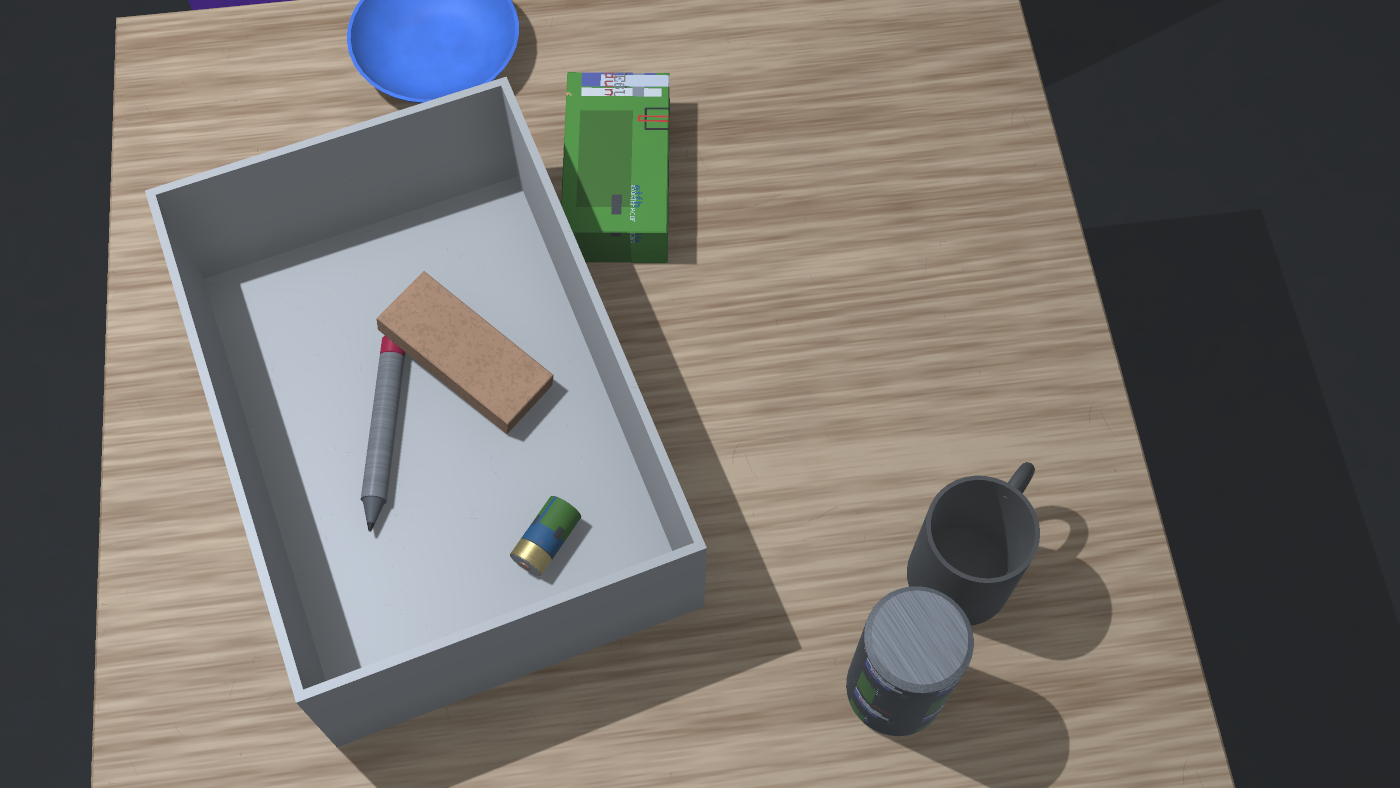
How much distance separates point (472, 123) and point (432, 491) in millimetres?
267

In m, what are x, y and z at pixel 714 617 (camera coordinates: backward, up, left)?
(-1.065, -0.153, -0.010)

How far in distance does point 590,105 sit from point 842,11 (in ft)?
0.796

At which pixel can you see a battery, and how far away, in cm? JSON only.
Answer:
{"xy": [545, 535], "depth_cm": 105.8}

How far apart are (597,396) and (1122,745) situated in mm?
434

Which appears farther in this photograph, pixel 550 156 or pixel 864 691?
pixel 550 156

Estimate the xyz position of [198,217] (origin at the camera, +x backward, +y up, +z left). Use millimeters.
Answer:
(-1102, 125, 354)

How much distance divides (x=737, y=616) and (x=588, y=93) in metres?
0.417

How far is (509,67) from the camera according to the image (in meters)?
1.257

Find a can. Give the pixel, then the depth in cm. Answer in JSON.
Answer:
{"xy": [908, 660], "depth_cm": 92.8}

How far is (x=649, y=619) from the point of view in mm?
1044

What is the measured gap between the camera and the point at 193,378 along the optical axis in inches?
44.76

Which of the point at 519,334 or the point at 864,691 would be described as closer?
the point at 864,691

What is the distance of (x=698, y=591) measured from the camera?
103.2 cm

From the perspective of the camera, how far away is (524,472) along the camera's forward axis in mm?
1105

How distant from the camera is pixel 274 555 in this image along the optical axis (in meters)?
1.008

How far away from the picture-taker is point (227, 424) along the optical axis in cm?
100.8

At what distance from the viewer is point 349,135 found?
108.7 centimetres

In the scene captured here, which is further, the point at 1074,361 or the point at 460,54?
the point at 460,54
